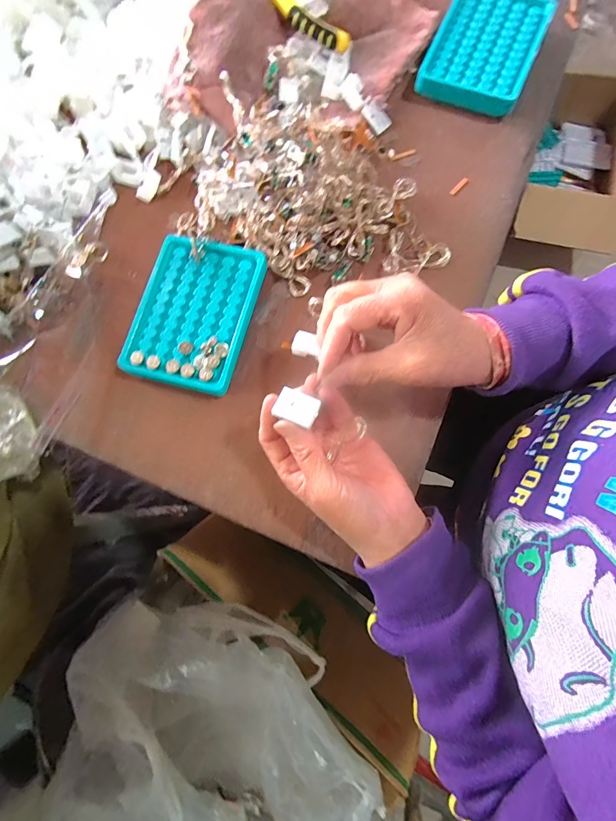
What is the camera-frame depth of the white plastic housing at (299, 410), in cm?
23.9
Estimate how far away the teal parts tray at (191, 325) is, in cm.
33.3
